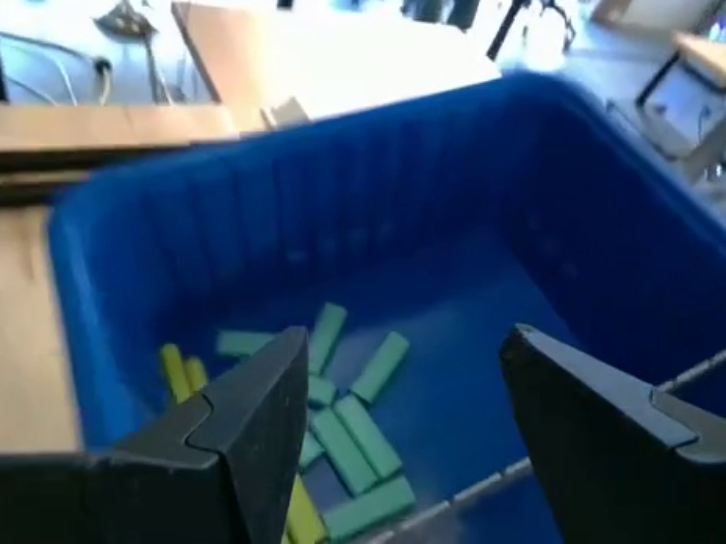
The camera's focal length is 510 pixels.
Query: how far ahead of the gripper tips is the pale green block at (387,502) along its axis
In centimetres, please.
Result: Roughly 22.1 cm.
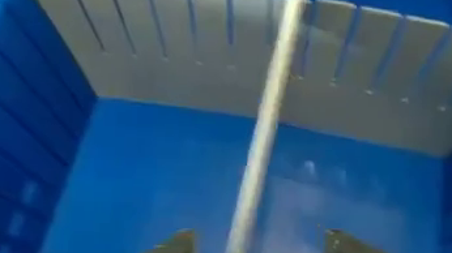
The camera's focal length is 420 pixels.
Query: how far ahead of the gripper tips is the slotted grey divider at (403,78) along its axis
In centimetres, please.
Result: Roughly 24.0 cm.
